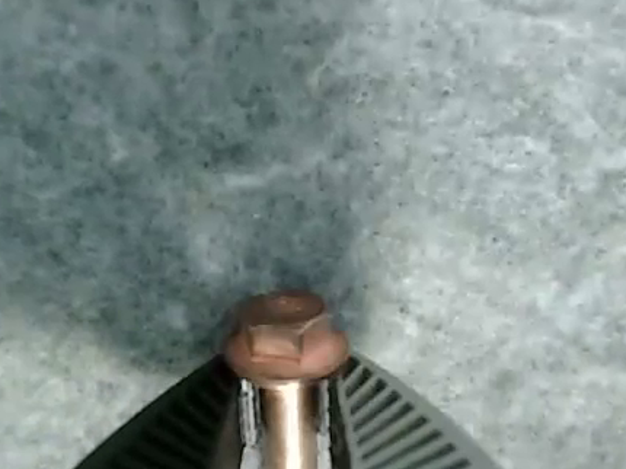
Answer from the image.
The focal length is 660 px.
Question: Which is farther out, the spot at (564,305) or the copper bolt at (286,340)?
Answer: The spot at (564,305).

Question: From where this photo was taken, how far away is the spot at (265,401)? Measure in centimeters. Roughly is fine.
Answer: 12 centimeters.

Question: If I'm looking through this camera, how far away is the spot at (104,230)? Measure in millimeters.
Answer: 129 millimeters.

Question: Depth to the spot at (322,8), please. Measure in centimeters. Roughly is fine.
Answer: 13 centimeters.

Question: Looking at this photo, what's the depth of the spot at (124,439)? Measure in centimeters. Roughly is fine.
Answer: 10 centimeters.

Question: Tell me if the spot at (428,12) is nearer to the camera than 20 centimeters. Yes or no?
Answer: Yes.

